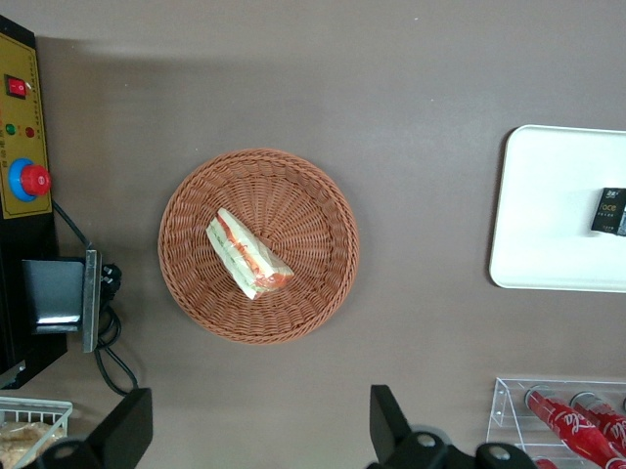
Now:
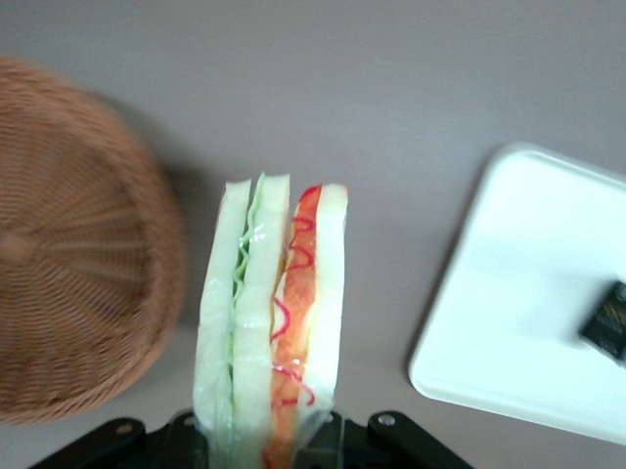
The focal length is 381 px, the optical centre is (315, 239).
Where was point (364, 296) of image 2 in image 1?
[452, 234]
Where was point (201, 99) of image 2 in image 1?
[340, 145]
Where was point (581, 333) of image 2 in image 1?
[591, 226]
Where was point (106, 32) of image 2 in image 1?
[286, 124]
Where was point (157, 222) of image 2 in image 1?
[338, 213]
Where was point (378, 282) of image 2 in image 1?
[458, 224]
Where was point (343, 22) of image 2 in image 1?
[407, 85]
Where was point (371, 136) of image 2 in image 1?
[435, 141]
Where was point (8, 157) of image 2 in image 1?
[250, 200]
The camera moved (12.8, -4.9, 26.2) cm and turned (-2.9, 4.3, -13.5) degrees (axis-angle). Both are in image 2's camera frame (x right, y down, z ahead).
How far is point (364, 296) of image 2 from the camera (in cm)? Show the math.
Match in image 1: (452, 234)
Lens distortion: small
With the camera's turn undone = (452, 234) rotated by (2.9, -4.3, 13.5) degrees = (420, 243)
Parallax in x = 420 - 364 = 56 px
Pixels from centre = 420 - 315 = 105 px
Depth = (focal length * move right - pixels from centre * move ahead) / parallax = (381 * 12.8 - 105 * 26.2) / 56 = (4876.8 - 2751) / 56 = 2125.8 / 56 = 38.0 cm
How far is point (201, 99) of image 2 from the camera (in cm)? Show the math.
Match in image 1: (340, 145)
Lens distortion: small
With the camera's turn undone = (340, 145) rotated by (2.9, -4.3, 13.5) degrees = (335, 130)
Parallax in x = 335 - 201 = 134 px
Pixels from centre = 335 - 315 = 20 px
Depth = (focal length * move right - pixels from centre * move ahead) / parallax = (381 * 12.8 - 20 * 26.2) / 134 = (4876.8 - 524) / 134 = 4352.8 / 134 = 32.5 cm
